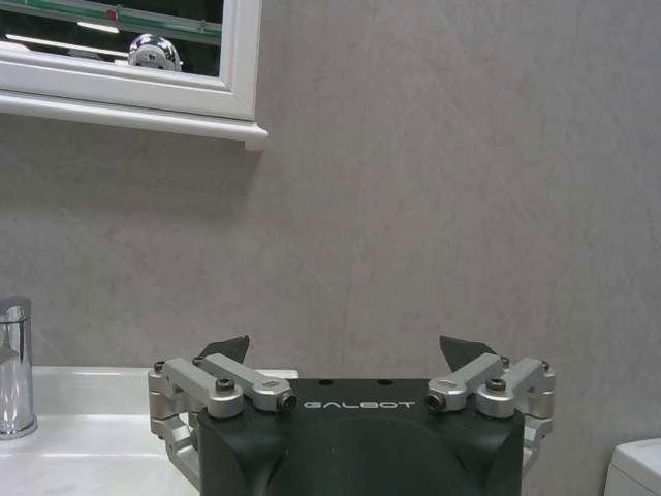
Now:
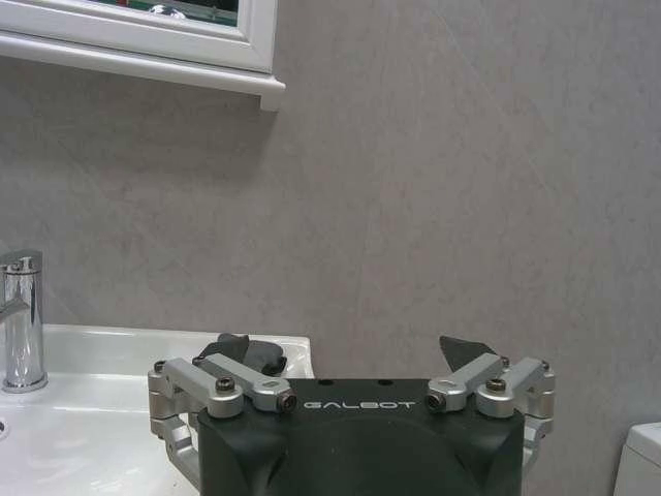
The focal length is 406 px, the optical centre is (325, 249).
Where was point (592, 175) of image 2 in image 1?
[571, 202]
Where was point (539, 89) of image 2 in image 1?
[517, 121]
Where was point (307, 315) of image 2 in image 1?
[295, 348]
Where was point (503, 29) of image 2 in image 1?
[481, 65]
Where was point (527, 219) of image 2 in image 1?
[509, 247]
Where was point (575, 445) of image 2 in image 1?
[563, 465]
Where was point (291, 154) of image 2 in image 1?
[276, 192]
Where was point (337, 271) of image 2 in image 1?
[324, 303]
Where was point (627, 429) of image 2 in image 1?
[612, 448]
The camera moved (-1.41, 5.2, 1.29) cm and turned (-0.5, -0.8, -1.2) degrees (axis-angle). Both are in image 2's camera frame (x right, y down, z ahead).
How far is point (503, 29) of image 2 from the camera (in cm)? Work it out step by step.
Match in image 1: (481, 65)
Lens distortion: small
With the camera's turn undone = (481, 65) rotated by (0.5, 0.8, 1.2) degrees = (492, 63)
Parallax in y = 63 - 29 = 34 px
Pixels from centre = 63 - 249 = -186 px
Depth = (focal length * move down - pixels from centre * move ahead) / parallax = (406 * 5.2 - (-186) * 1.29) / 34 = (2111.2 - (-239.94)) / 34 = 2351.14 / 34 = 69.2 cm
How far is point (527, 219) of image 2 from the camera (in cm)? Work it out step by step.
Match in image 1: (509, 247)
Lens distortion: small
With the camera's turn undone = (509, 247) rotated by (0.5, 0.8, 1.2) degrees = (516, 247)
Parallax in y = 247 - 219 = 28 px
Pixels from centre = 247 - 249 = -2 px
Depth = (focal length * move down - pixels from centre * move ahead) / parallax = (406 * 5.2 - (-2) * 1.29) / 28 = (2111.2 - (-2.58)) / 28 = 2113.78 / 28 = 75.5 cm
